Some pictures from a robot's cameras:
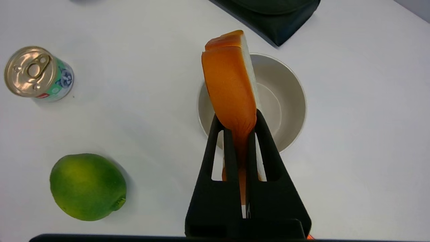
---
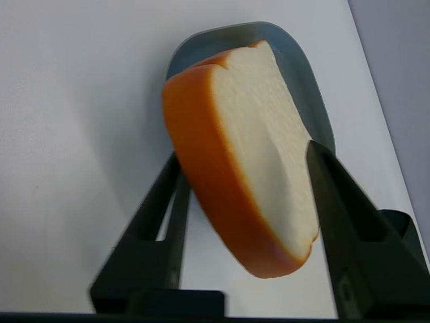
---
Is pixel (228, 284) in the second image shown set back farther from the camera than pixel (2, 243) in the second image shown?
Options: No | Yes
Yes
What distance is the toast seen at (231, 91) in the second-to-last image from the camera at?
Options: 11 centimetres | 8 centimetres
11 centimetres
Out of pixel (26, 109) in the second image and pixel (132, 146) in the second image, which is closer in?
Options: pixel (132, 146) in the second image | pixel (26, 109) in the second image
pixel (26, 109) in the second image
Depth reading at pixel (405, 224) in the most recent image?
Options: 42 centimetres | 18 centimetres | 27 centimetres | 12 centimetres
27 centimetres
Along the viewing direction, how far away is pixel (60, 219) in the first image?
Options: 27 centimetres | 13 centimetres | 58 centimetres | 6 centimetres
27 centimetres
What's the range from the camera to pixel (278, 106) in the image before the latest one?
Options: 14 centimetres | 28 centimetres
28 centimetres
